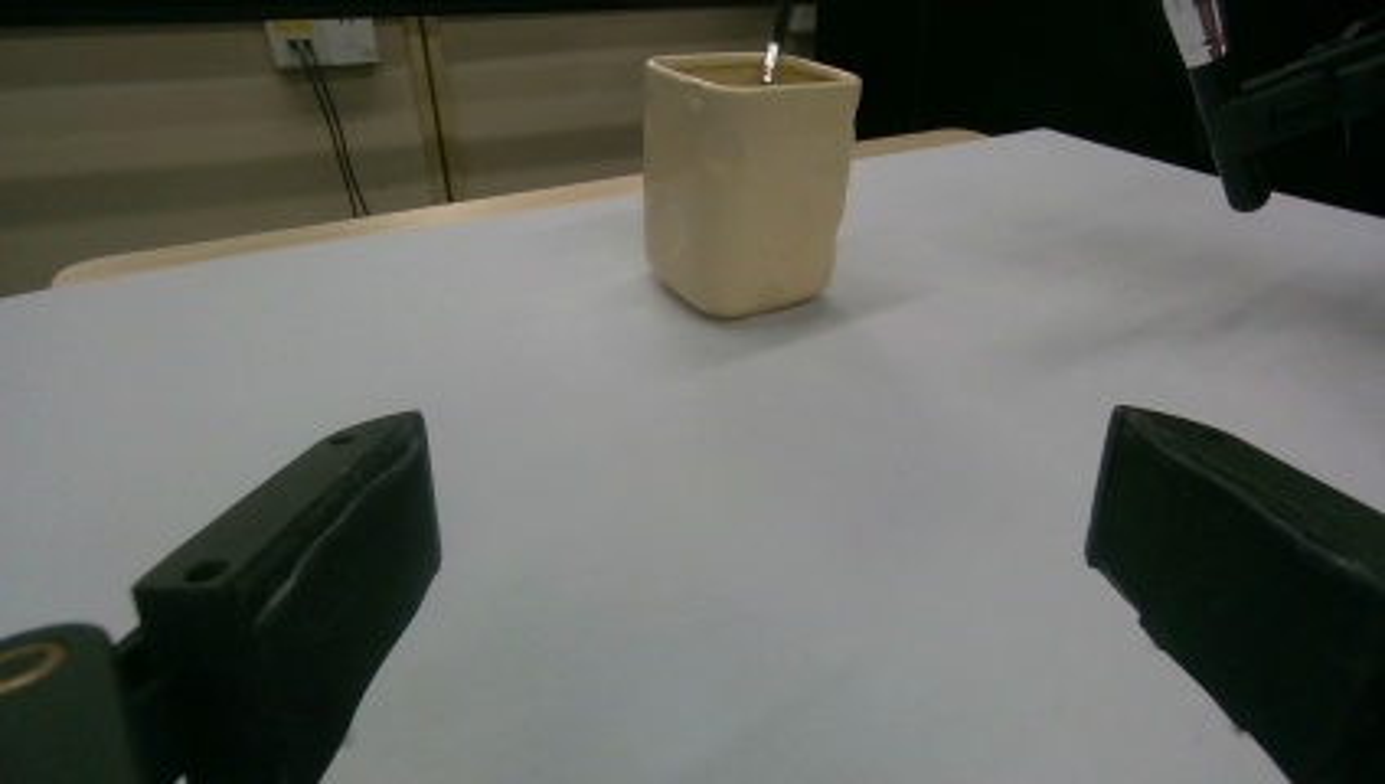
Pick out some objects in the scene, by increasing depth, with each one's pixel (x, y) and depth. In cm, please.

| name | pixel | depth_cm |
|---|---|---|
| beige ceramic cup | [743, 178] | 30.1 |
| white power outlet | [331, 40] | 123.3 |

